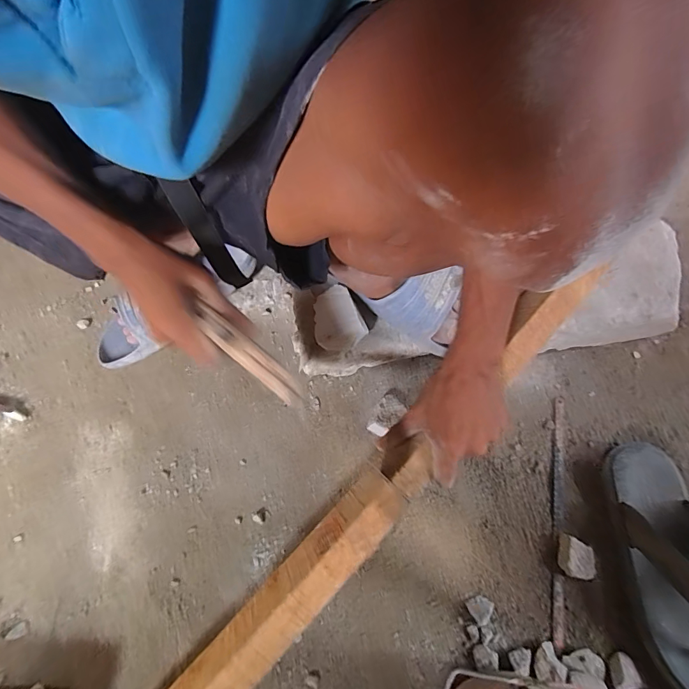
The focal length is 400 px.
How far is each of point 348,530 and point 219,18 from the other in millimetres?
385

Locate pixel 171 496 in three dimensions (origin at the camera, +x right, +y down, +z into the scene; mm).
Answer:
(-227, 199, 519)

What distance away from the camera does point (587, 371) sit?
1.827 ft

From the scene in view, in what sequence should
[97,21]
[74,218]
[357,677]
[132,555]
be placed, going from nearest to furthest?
[97,21]
[74,218]
[357,677]
[132,555]

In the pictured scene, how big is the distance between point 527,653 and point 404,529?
0.560ft

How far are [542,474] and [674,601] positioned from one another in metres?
0.169

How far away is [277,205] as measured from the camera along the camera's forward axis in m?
0.280

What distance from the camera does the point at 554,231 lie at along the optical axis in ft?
0.385

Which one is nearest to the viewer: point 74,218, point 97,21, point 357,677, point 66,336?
point 97,21

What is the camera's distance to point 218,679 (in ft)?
1.142

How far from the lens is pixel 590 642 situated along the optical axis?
431 mm

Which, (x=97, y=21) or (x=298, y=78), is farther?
(x=298, y=78)

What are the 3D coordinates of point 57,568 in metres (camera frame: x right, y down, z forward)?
(-0.356, 0.278, 0.491)

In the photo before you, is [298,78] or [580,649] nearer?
[298,78]

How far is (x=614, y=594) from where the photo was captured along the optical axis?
444mm

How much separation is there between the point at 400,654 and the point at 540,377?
384 mm

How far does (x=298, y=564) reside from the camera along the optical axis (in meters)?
0.393

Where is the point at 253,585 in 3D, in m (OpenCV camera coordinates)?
(-0.107, 0.283, 0.466)

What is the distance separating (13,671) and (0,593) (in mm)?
87

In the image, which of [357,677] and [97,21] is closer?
[97,21]

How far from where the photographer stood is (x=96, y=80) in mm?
180

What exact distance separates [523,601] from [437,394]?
0.886 feet

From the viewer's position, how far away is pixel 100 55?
161 mm
